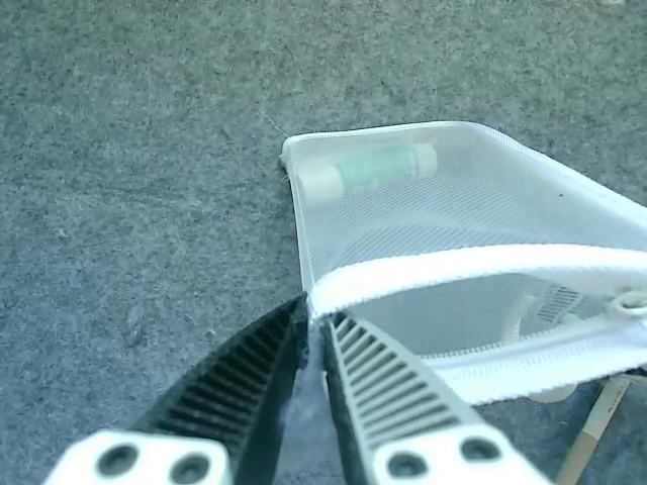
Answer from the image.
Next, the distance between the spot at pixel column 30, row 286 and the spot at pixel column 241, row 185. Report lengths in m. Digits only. 0.152
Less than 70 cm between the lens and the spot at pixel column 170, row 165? Yes
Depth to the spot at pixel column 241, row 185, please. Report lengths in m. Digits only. 0.304
